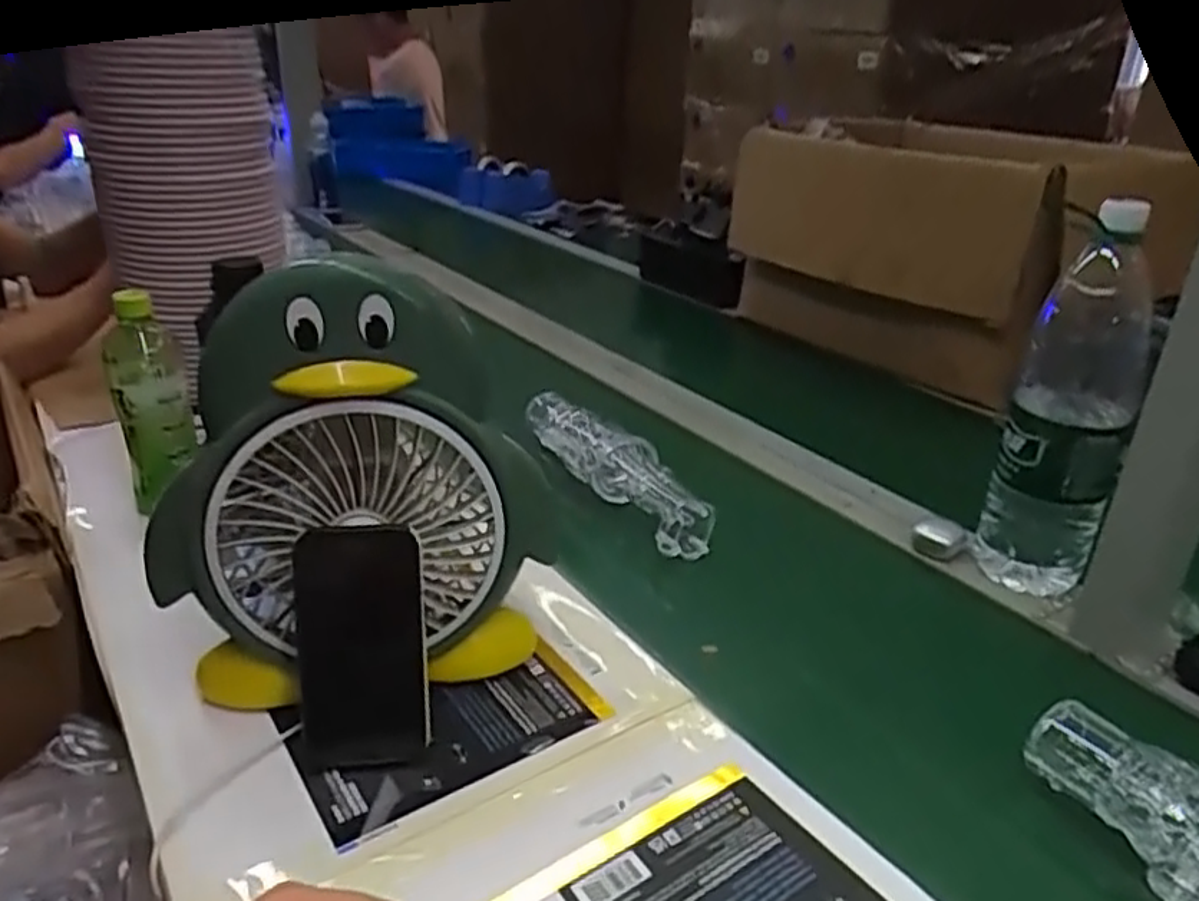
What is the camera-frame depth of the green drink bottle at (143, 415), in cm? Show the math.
Edge pixels: (119, 289), (166, 489)
Real span parallel to the image plane ~ 18.8 cm
Apparent span = sqrt((166 - 119)**2 + (489 - 289)**2) = 205 px
Focal length ~ 860 px
Distance = focal length * real span / apparent span = 860 * 18.8 / 205 = 78.9 cm
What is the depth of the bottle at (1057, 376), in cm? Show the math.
Edge pixels: (1137, 197), (1016, 593)
Real span parallel to the image plane ~ 33.4 cm
Apparent span = sqrt((1137 - 1016)**2 + (593 - 197)**2) = 414 px
Distance = focal length * real span / apparent span = 860 * 33.4 / 414 = 69.4 cm
